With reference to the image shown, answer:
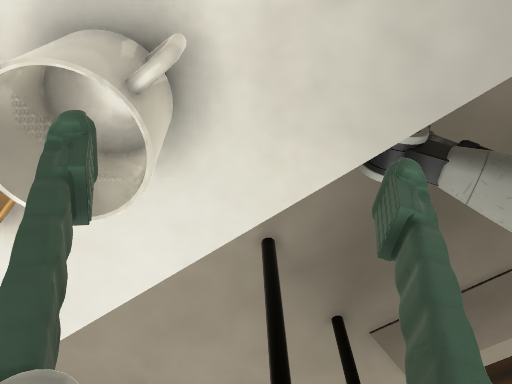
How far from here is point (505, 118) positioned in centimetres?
115.5

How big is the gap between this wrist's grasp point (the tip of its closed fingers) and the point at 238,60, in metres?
0.17

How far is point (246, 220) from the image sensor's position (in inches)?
15.60

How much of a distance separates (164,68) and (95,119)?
12.7cm

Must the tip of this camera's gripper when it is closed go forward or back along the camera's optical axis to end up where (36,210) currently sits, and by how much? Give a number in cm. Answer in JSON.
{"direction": "back", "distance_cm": 6.6}

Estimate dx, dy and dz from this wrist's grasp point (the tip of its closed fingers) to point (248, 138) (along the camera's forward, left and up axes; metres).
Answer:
(0.172, 0.001, 0.036)

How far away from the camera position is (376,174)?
2.108 ft

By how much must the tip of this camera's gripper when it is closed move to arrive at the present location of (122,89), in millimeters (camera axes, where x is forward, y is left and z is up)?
(50, 71, 48)

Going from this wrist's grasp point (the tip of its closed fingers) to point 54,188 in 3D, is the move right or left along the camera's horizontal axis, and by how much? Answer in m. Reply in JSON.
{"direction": "left", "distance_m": 0.056}

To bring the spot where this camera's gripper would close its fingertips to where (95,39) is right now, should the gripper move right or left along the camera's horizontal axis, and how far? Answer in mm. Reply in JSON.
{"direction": "left", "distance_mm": 103}

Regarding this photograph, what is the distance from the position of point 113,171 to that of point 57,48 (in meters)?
0.11

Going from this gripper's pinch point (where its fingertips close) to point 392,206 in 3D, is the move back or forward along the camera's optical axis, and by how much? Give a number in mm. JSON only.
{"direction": "back", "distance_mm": 25}

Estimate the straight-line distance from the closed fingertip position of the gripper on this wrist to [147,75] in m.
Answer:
0.10

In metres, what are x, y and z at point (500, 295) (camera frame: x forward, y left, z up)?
(1.538, -0.958, -0.406)

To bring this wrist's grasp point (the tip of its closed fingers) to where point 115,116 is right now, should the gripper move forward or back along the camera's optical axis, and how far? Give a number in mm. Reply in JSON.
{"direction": "forward", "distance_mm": 151}

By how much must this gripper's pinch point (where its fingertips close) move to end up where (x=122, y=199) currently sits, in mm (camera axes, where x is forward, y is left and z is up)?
(96, 87, -17)

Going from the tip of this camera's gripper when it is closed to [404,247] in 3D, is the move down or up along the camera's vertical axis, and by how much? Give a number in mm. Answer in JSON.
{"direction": "down", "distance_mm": 31}

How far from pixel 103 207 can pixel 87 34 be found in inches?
4.77

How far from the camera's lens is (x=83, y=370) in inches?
68.00

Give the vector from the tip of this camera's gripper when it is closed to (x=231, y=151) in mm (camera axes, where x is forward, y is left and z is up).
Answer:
(178, 17, 25)
